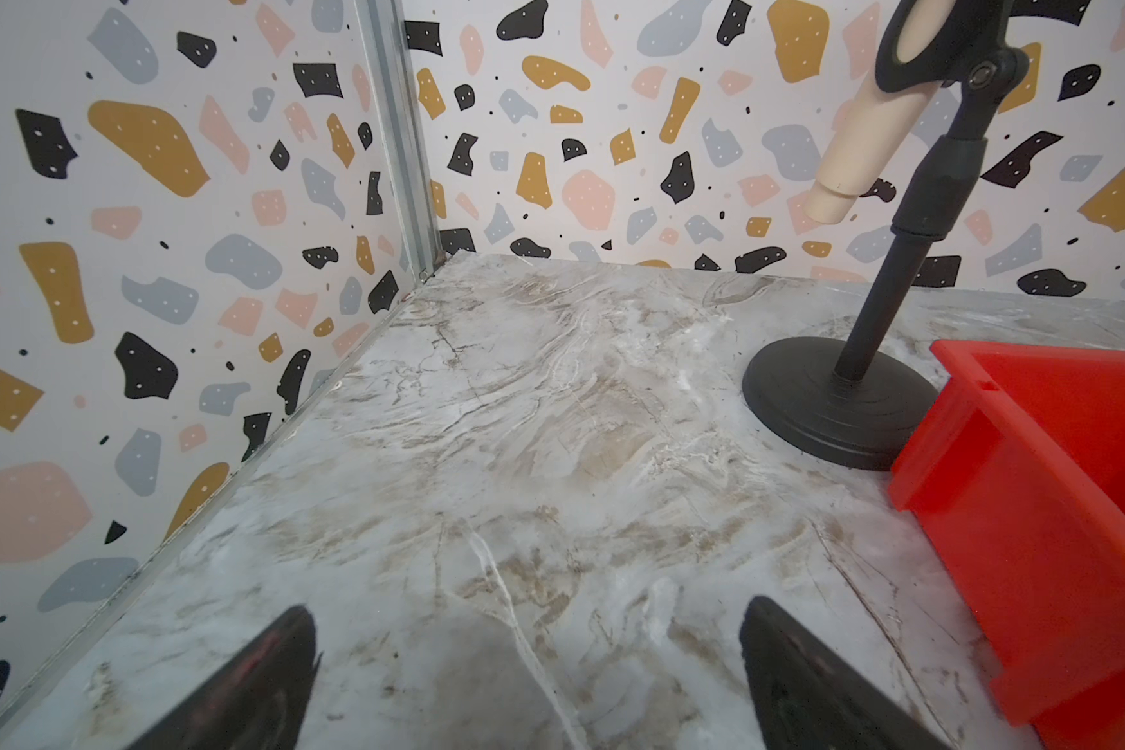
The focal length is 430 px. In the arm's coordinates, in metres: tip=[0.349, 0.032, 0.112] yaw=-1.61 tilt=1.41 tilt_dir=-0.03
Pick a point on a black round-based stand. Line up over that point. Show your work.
Black round-based stand: pixel (850, 421)
Going straight down, the gripper lands: below the image
Error right in the image ≈ 0.192 m
Error up in the image ≈ 0.150 m
Image right, in the arm's axes = (cos(yaw), sin(yaw)) = (cos(-1.61), sin(-1.61)) = (-0.039, -0.999)
Image up, in the arm's axes = (-sin(yaw), cos(yaw)) = (0.999, -0.039)
Move = error right × image right + error up × image up = 0.192 × (-0.039, -0.999) + 0.150 × (0.999, -0.039) = (0.142, -0.198) m
New position = tip + move = (0.349, 0.032) + (0.142, -0.198) = (0.491, -0.166) m
Length of the move = √(0.142² + (-0.198)²) = 0.244 m
Lined up already (within 0.02 m)? 0.244 ≥ 0.02, so no
